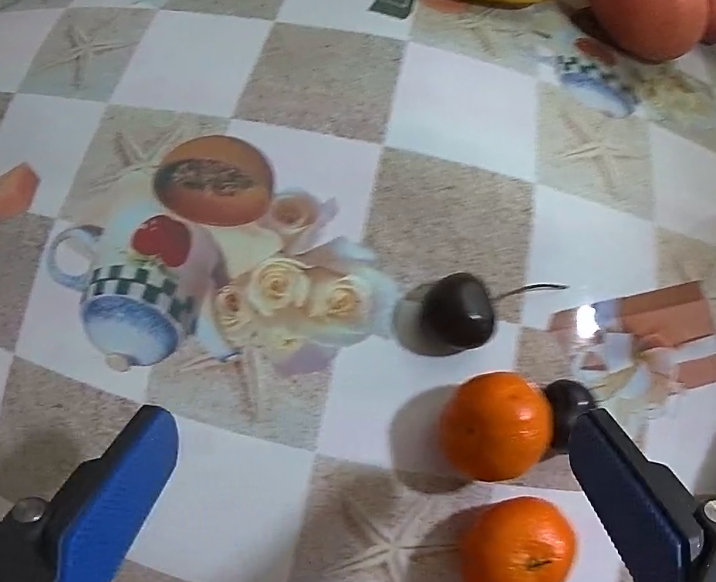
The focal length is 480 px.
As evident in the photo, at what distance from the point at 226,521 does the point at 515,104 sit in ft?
0.70

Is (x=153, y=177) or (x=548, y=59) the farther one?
(x=548, y=59)

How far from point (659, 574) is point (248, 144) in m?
0.20

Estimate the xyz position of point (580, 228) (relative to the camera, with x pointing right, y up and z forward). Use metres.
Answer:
(0.096, 0.026, 0.188)

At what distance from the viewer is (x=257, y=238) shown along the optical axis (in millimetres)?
181

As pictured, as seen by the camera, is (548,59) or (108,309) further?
(548,59)

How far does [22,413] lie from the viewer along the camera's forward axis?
0.511 ft

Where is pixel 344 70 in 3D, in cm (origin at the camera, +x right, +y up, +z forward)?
(-0.7, 10.1, 20.0)

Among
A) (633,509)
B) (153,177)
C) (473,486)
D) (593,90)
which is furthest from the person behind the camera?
(593,90)

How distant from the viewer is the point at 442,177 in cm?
18.9

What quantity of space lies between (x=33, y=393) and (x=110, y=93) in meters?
0.14

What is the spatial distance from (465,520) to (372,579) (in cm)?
4.1

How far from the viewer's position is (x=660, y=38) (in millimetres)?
195

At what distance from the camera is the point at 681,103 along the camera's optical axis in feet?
0.71

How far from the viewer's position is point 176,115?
0.19m

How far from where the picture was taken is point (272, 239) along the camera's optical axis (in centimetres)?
18.1

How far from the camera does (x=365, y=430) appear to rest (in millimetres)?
165

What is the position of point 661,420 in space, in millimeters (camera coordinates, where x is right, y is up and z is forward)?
(131, -58, 170)

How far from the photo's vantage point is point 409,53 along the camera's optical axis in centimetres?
20.5

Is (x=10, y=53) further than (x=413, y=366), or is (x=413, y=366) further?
(x=10, y=53)

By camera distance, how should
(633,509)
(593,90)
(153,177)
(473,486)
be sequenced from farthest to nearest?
(593,90) → (153,177) → (473,486) → (633,509)

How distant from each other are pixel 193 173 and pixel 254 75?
0.06 m

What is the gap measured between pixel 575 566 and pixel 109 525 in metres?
0.17
